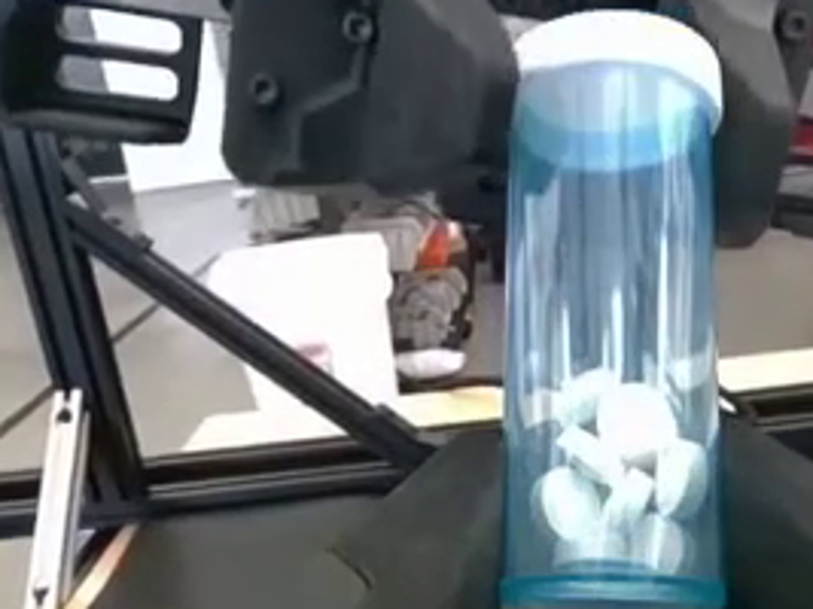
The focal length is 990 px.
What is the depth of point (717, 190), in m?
0.125
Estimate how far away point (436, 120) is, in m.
0.130
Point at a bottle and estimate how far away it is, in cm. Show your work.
Position in the image: (616, 108)
Edge pixels: (613, 13), (613, 607)
Apparent size = 607 − 13 = 594 px
Physical size ≈ 6.5 cm
Depth = focal length × physical size / apparent size = 990 × 6.5 / 594 = 10.8 cm
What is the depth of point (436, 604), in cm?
6.6
